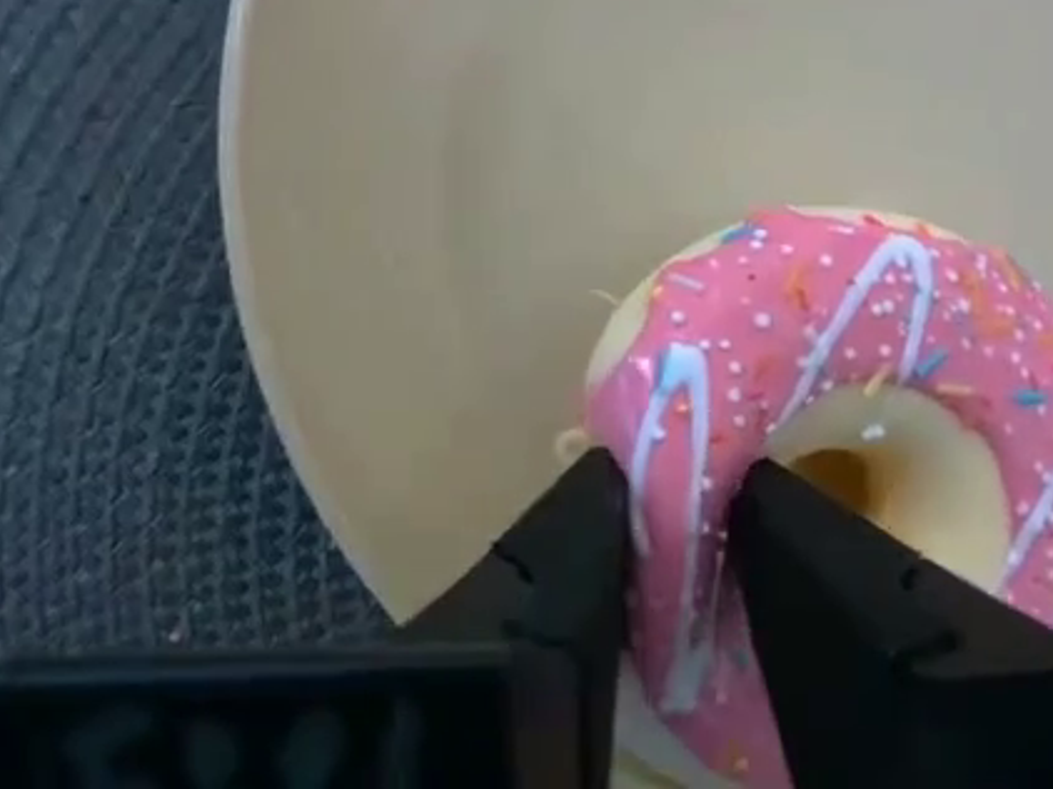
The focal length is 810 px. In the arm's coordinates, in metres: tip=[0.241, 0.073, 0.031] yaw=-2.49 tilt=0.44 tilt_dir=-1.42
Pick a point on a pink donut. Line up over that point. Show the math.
Pink donut: pixel (839, 298)
Spot straight below the gripper: (640, 467)
Error right in the picture: about 0.015 m
Error up in the picture: about 0.024 m
Picture right, in the arm's axes = (cos(yaw), sin(yaw)) = (cos(-2.49), sin(-2.49)) = (-0.795, -0.606)
Picture up, in the arm's axes = (-sin(yaw), cos(yaw)) = (0.606, -0.795)
Move = error right * picture right + error up * picture up = 0.015 * (-0.795, -0.606) + 0.024 * (0.606, -0.795) = (0.003, -0.028) m
New position = tip + move = (0.241, 0.073) + (0.003, -0.028) = (0.244, 0.045) m
Distance to move = sqrt(0.003^2 + (-0.028)^2) = 0.028 m
Lined up before moving (within 0.02 m)? 0.028 >= 0.02, so no
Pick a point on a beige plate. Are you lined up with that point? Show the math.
Beige plate: pixel (550, 73)
Spot straight below the gripper: (640, 467)
Error right in the picture: about -0.018 m
Error up in the picture: about 0.061 m
Picture right, in the arm's axes = (cos(yaw), sin(yaw)) = (cos(-2.49), sin(-2.49)) = (-0.795, -0.606)
Picture up, in the arm's axes = (-sin(yaw), cos(yaw)) = (0.606, -0.795)
Move = error right * picture right + error up * picture up = -0.018 * (-0.795, -0.606) + 0.061 * (0.606, -0.795) = (0.051, -0.038) m
New position = tip + move = (0.241, 0.073) + (0.051, -0.038) = (0.292, 0.035) m
Distance to move = sqrt(0.051^2 + (-0.038)^2) = 0.064 m
Lined up (within 0.02 m)? 0.064 >= 0.02, so no
